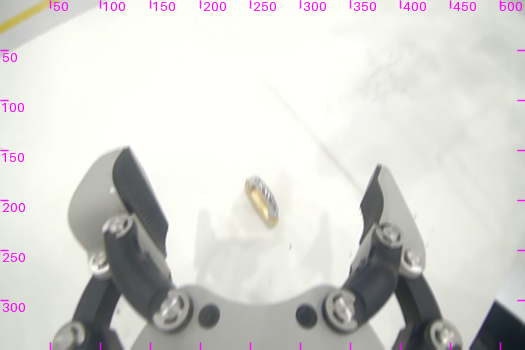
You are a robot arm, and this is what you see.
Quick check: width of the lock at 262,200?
2.3 centimetres.
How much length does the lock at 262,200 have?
5.1 centimetres.
